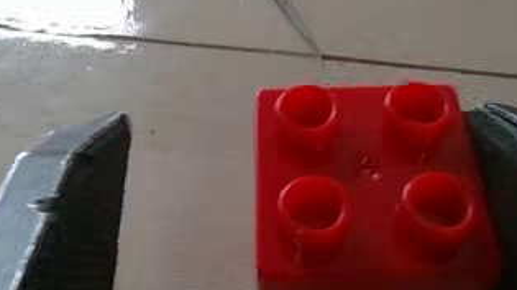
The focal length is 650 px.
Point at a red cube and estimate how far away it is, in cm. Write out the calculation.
Position in the image: (375, 223)
Opposite edges: (257, 231), (492, 225)
Span in the image = √((492 - 257)² + (231 - 225)²) = 235 px
True span ≈ 3.1 cm
Depth = focal length × true span / span in the image = 650 × 3.1 / 235 = 8.6 cm
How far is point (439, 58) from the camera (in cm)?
15.4
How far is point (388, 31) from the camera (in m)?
0.16
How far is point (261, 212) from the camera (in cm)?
8.8
